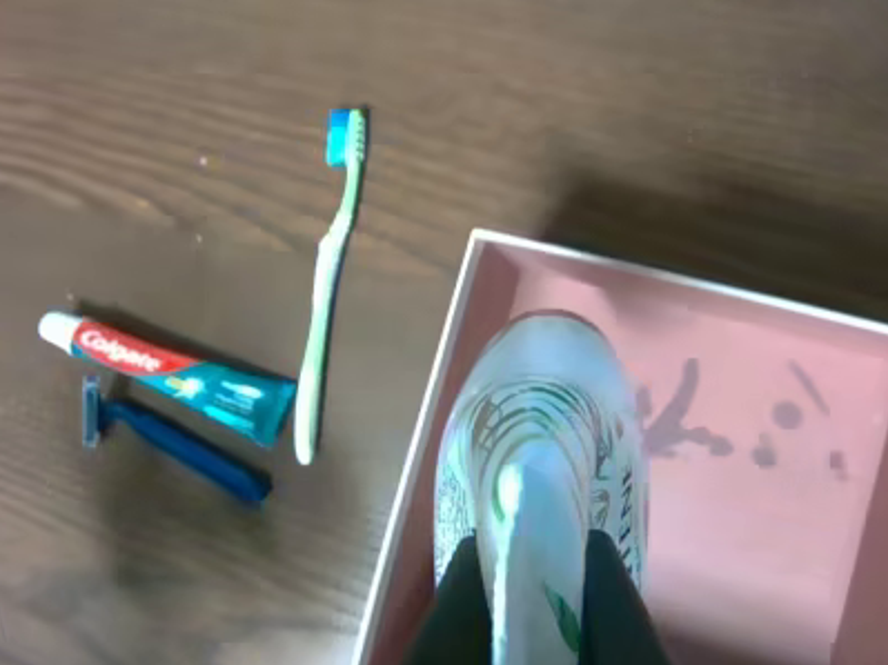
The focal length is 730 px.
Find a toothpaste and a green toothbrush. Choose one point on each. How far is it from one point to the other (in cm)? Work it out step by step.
Toothpaste: pixel (245, 399), depth: about 37.1 cm
Green toothbrush: pixel (346, 154), depth: about 37.7 cm
Gap across the image: about 13.7 cm
Depth gap = 37.7 - 37.1 = 0.6 cm
Distance = sqrt(gap across the image^2 + depth gap^2) = sqrt(13.7^2 + 0.6^2) = 13.7 cm
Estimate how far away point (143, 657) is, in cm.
38.1
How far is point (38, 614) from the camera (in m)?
0.39
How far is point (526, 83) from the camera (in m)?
0.37
